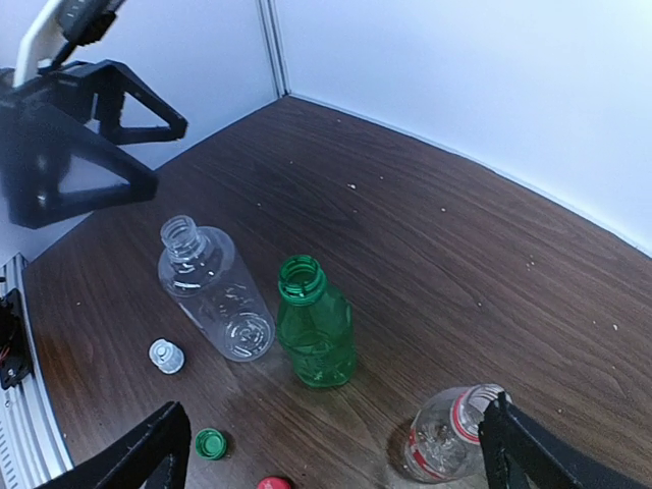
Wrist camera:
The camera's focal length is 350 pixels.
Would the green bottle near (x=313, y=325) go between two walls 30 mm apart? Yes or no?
no
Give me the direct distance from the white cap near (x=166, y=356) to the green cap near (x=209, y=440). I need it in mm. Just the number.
100
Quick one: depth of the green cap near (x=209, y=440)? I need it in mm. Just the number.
281
